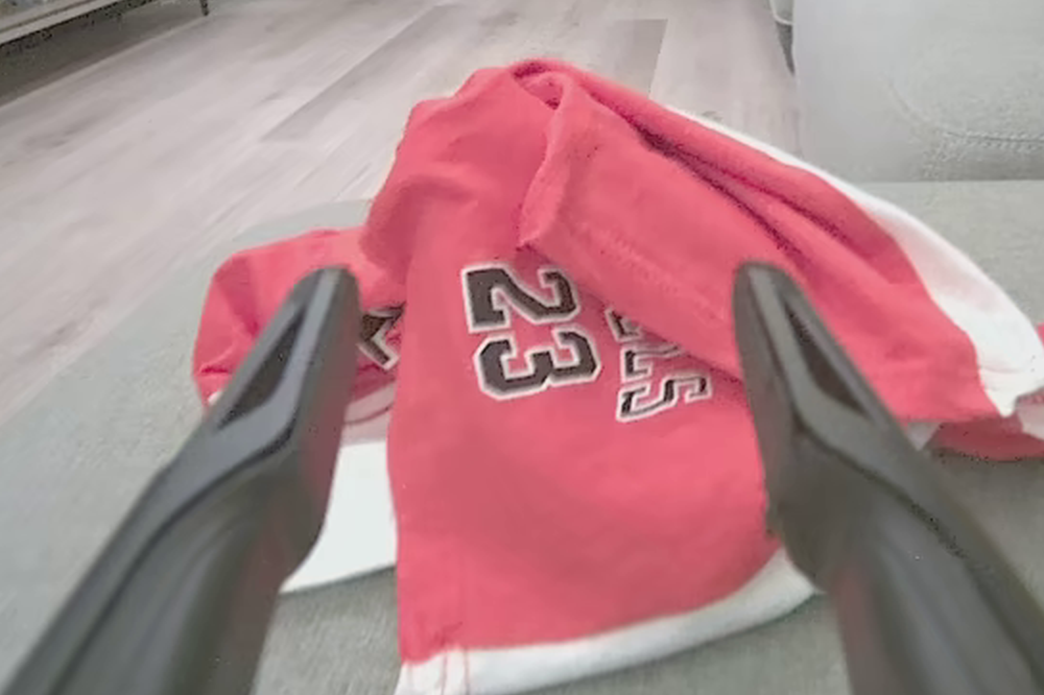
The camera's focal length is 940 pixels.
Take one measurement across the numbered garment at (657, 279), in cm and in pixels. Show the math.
True size ≈ 15.5 cm
Edges: (572, 68), (791, 607)
Apparent size = √((791 - 572)² + (607 - 68)²) = 582 px
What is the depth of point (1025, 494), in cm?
25.1
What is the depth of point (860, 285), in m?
0.249
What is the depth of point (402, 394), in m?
0.244
